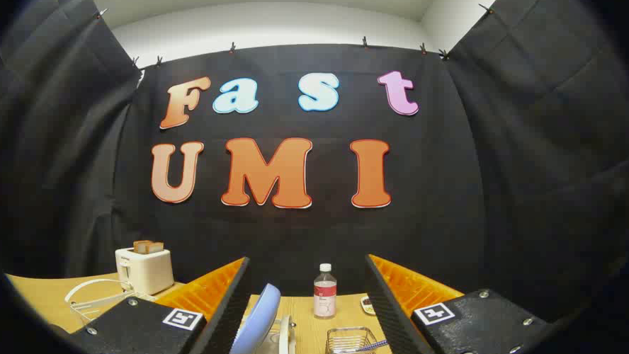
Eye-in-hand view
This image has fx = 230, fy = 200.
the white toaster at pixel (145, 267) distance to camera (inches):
19
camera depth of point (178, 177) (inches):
34
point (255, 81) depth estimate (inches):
39
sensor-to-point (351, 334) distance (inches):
16
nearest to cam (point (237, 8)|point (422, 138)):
point (422, 138)
